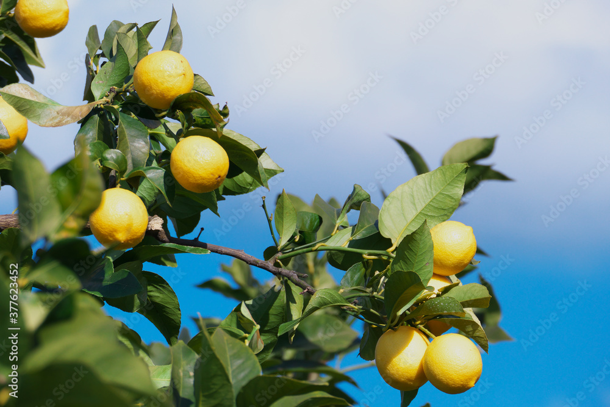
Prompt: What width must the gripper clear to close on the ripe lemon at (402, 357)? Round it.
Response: 5 cm

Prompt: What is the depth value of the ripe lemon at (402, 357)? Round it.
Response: 68 cm

